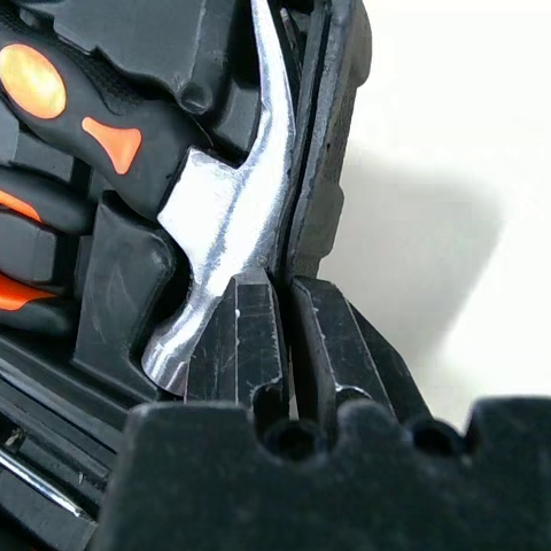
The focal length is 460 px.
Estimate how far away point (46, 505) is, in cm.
14.6
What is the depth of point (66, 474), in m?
0.148
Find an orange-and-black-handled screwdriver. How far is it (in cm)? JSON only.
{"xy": [66, 94], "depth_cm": 12.4}
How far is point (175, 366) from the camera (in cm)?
12.8
